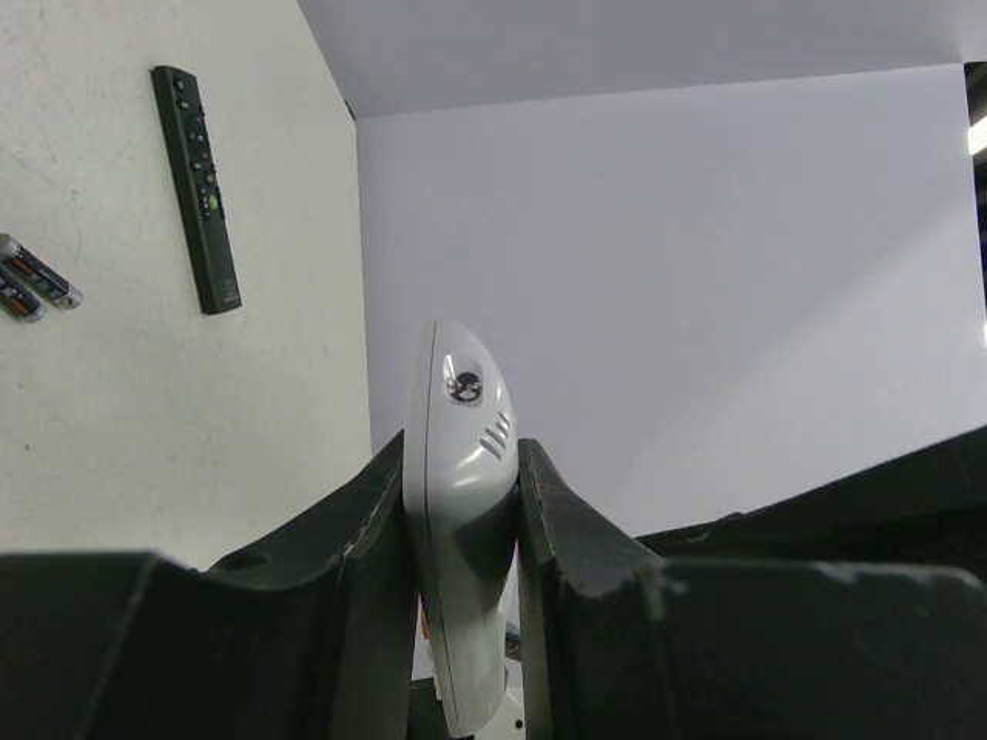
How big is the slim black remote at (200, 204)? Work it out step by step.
Real size ≈ 14.9 cm
Endpoints: (172, 68), (222, 311)
Size in the image = √((222 − 172)² + (311 − 68)²) = 248 px
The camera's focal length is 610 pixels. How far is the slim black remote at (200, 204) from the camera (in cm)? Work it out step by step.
Distance = focal length × real size ÷ size in the image = 610 × 14.9 ÷ 248 = 36.6 cm
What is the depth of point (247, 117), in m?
0.50
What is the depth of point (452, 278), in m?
0.89
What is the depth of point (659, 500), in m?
0.82
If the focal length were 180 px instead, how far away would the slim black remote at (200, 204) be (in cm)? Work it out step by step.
Distance = focal length × real size ÷ size in the image = 180 × 14.9 ÷ 248 = 10.8 cm
